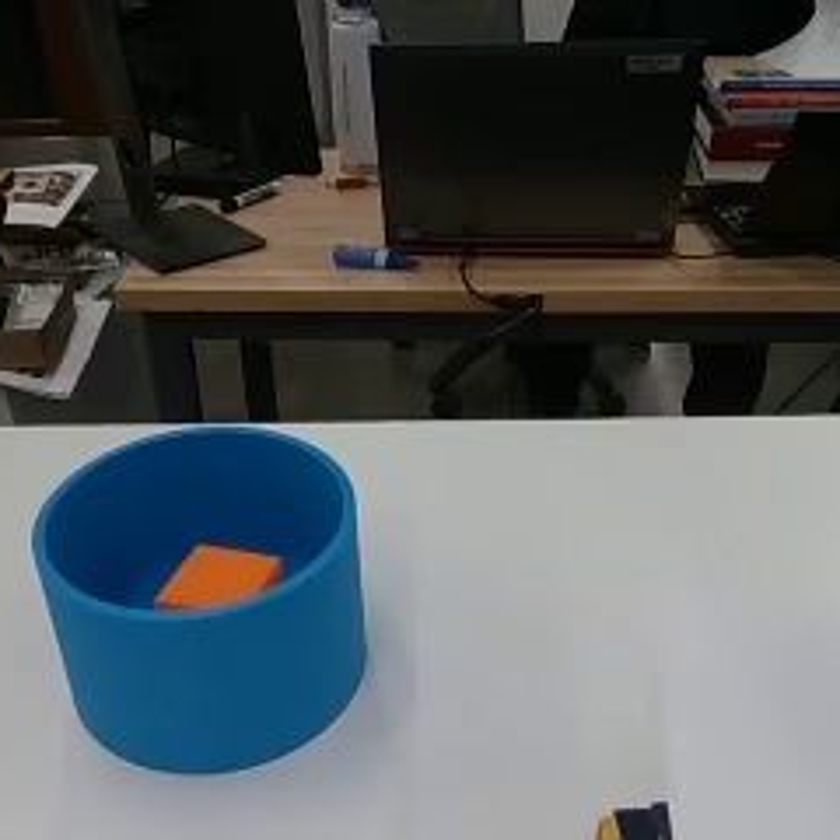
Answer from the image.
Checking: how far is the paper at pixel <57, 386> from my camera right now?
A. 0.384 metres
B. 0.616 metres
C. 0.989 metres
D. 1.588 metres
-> D
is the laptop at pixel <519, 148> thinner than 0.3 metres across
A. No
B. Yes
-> A
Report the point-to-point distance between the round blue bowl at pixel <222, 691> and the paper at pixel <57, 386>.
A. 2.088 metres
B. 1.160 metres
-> B
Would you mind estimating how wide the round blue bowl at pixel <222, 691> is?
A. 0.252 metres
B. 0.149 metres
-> B
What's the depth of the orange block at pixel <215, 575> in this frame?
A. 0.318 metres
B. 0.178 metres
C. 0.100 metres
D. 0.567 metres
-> D
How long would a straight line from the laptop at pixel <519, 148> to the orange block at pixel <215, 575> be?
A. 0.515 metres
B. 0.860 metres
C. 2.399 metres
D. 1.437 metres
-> B
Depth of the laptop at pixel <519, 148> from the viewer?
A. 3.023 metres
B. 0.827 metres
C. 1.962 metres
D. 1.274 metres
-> D
